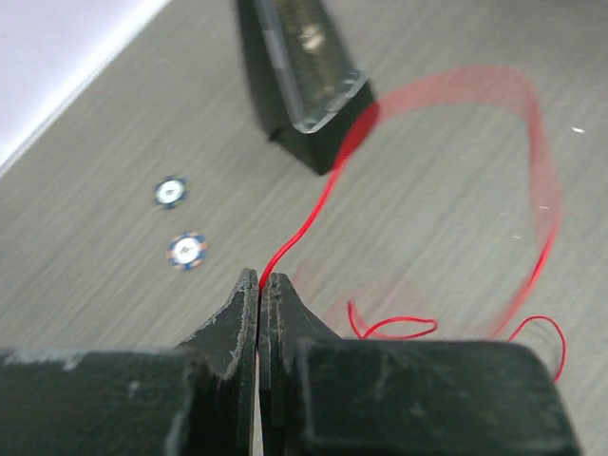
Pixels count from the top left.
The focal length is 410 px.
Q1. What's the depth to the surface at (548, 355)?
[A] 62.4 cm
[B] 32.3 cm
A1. [B]

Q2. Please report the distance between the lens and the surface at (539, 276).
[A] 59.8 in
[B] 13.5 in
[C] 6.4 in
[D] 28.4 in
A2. [B]

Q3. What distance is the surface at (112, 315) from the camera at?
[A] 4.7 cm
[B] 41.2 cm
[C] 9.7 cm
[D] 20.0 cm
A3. [B]

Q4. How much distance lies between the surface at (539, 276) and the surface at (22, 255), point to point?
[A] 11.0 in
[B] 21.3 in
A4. [B]

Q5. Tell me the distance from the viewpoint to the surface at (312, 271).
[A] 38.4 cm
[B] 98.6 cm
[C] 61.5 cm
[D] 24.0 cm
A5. [A]

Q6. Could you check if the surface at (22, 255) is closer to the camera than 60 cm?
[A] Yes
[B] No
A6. [A]

